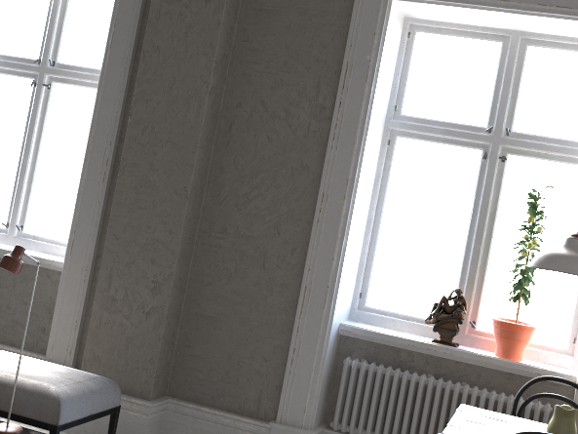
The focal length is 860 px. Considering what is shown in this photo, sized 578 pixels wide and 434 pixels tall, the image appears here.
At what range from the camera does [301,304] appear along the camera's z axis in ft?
16.0

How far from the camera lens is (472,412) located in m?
4.01

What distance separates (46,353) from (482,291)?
105 inches

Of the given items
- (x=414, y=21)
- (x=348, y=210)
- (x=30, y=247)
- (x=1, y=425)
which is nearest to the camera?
(x=1, y=425)

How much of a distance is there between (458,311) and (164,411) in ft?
5.88

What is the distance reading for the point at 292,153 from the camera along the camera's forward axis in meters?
4.96

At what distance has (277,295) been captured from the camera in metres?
4.95

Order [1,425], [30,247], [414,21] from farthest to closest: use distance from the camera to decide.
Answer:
1. [30,247]
2. [414,21]
3. [1,425]

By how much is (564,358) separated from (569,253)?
1.53 metres

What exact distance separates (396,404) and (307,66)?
1996 mm

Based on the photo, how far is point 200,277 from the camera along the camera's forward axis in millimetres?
5107

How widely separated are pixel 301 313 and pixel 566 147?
1.78 meters

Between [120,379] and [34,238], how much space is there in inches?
55.8

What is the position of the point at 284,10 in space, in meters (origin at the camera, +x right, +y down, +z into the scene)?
(-0.03, -1.21, 5.02)

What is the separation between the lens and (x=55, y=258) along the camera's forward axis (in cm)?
564

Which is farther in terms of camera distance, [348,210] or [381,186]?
[381,186]

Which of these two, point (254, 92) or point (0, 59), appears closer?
point (254, 92)

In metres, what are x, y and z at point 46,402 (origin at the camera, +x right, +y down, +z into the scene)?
(-1.13, 0.86, 4.13)

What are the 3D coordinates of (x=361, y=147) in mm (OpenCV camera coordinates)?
(405, -388, 4811)

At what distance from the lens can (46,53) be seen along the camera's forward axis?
594 cm

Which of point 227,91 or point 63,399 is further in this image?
point 227,91

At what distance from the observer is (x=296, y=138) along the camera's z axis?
4.96 metres

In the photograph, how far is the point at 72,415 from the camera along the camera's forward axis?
4.20 meters
